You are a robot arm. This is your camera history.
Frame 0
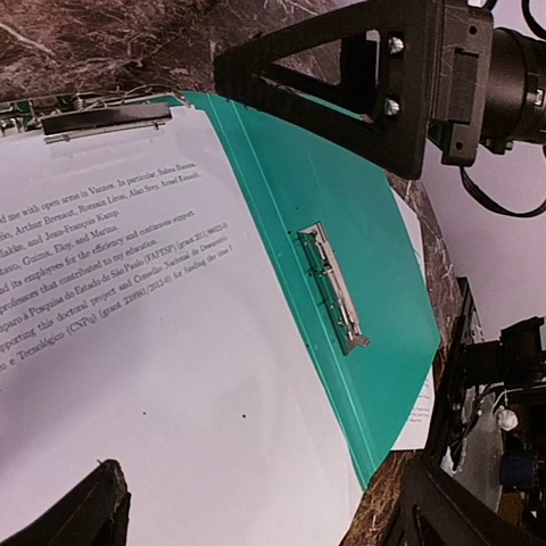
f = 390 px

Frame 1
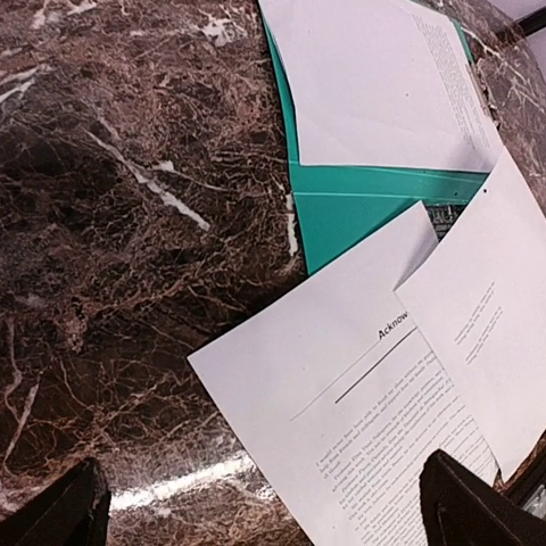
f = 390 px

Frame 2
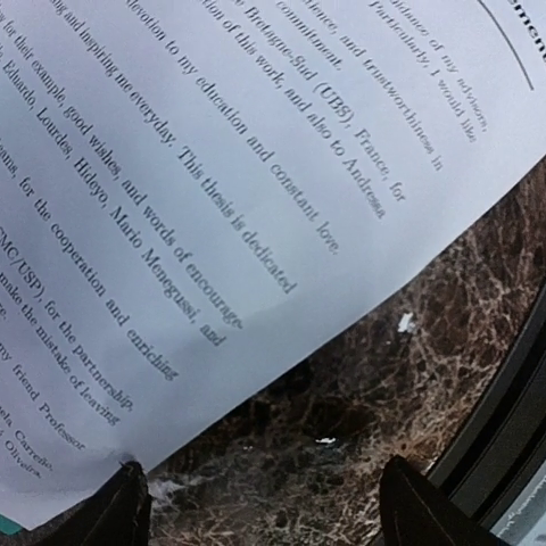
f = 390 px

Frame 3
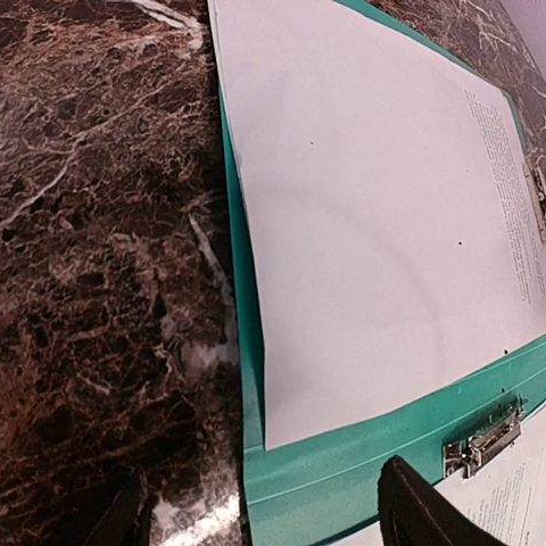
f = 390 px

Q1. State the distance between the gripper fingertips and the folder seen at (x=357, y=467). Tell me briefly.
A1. 6.8 cm from the fingertips.

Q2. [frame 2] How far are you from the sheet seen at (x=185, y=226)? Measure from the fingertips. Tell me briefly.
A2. 6.7 cm in a straight line.

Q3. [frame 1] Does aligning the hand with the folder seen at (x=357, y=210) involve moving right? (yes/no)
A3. Yes

